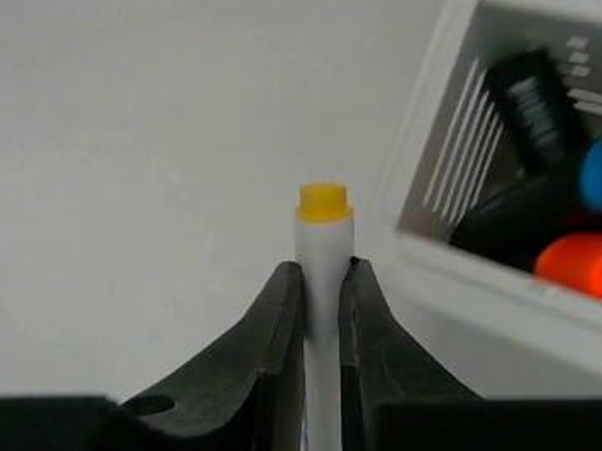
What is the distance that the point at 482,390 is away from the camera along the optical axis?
297mm

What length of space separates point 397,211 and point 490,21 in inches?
2.54

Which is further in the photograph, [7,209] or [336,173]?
[7,209]

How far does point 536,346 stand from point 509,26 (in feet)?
0.31

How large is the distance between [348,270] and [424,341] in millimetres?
189

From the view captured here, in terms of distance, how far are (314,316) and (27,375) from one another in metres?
0.34

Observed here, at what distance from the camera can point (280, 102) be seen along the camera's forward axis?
1.197ft

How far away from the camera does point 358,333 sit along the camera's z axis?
100mm

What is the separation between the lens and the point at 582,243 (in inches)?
7.43

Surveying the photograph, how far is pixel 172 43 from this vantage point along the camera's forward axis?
40.3 cm

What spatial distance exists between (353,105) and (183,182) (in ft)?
0.35

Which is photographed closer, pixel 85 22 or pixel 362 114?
pixel 362 114

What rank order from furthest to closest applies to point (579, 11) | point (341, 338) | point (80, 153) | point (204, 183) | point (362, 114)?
point (80, 153)
point (204, 183)
point (362, 114)
point (579, 11)
point (341, 338)

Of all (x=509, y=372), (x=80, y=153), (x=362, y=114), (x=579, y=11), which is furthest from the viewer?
(x=80, y=153)

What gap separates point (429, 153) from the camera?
0.20 m

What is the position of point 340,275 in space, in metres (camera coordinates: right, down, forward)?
(0.008, 0.010, 0.132)

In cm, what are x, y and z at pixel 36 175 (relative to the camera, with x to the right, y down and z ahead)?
(-16.5, -3.2, 43.0)

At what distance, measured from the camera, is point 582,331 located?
16.7 cm

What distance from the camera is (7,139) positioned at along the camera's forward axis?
44.6 centimetres

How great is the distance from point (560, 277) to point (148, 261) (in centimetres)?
25.2

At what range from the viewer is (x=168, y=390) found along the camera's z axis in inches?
3.22

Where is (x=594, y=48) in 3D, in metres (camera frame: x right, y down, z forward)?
(0.085, -0.051, 0.185)

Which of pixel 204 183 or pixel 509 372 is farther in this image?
pixel 204 183
